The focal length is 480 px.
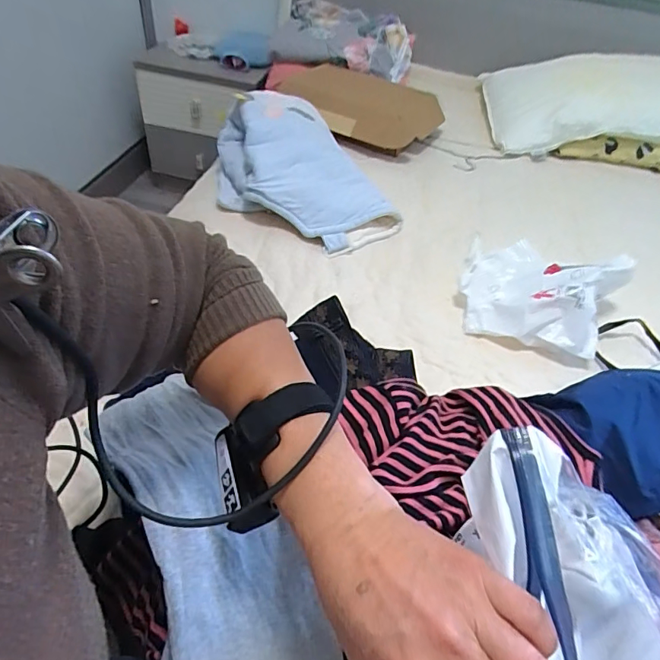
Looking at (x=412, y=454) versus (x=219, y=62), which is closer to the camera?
(x=412, y=454)

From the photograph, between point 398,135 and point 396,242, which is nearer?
point 396,242

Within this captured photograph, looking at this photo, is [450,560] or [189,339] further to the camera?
[189,339]

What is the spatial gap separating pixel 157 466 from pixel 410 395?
0.889 feet

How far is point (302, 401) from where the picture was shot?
0.305 meters

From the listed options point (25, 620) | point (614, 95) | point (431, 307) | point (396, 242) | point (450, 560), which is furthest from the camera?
point (614, 95)

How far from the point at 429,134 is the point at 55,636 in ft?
4.535

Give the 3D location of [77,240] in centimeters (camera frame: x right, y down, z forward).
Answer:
(-11.9, -4.2, 22.5)

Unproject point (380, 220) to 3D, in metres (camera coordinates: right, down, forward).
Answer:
(0.107, -0.232, 1.008)

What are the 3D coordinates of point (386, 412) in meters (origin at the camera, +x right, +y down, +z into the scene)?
(0.061, 0.089, 0.512)

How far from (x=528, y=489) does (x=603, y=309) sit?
2.532 ft

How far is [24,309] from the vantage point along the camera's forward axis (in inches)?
7.43

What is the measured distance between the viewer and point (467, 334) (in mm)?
828

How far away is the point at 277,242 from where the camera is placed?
101.0 centimetres

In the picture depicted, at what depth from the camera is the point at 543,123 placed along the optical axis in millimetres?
1332

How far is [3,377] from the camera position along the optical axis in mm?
185

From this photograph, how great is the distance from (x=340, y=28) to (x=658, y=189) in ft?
3.544

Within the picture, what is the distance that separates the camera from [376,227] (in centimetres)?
101.1

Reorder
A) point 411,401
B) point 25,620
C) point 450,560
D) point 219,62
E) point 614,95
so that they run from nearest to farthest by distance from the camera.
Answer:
point 25,620
point 450,560
point 411,401
point 614,95
point 219,62

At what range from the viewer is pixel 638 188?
1262 mm

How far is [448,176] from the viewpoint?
1211 mm

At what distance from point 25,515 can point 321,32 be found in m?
1.890

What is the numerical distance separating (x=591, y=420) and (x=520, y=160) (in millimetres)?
998
